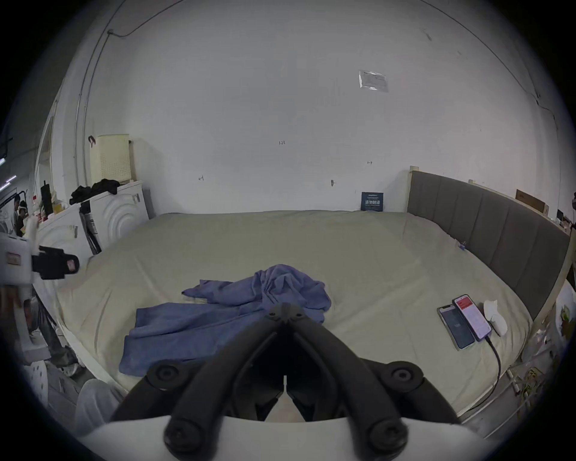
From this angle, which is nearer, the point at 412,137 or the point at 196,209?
the point at 412,137

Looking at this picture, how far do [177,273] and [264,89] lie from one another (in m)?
1.210

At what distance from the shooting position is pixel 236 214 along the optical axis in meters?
1.108

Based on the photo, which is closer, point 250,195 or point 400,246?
point 400,246

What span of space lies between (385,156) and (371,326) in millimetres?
1145

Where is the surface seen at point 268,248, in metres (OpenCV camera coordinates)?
(-0.078, 0.070, 0.666)

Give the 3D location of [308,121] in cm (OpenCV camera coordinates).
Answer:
(13.6, -72.7, 98.4)

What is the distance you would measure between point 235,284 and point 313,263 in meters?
0.265

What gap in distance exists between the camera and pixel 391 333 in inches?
11.50

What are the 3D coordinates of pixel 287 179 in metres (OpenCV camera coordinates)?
(-0.002, -0.355, 1.148)

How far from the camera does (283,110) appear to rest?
96.3 centimetres

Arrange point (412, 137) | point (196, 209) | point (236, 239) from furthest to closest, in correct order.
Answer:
1. point (196, 209)
2. point (412, 137)
3. point (236, 239)

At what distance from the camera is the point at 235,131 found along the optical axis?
1034 mm

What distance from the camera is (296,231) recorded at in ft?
2.640

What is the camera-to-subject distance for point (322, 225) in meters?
0.866

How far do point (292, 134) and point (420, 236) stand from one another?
0.975m

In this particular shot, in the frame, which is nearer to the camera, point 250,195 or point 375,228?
point 375,228

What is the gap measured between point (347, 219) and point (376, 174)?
1.556ft

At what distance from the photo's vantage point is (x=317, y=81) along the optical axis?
2.810ft

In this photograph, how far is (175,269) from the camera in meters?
0.530

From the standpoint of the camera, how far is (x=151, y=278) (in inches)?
18.47

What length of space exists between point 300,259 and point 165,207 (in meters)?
1.410

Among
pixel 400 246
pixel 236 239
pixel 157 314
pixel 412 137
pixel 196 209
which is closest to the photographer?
pixel 157 314
